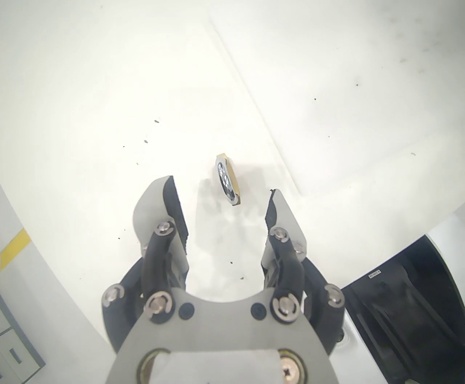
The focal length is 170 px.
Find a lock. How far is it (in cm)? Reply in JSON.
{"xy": [229, 179], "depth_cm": 14.5}
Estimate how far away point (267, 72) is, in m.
0.16
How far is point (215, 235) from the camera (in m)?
0.19
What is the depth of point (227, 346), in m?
0.05
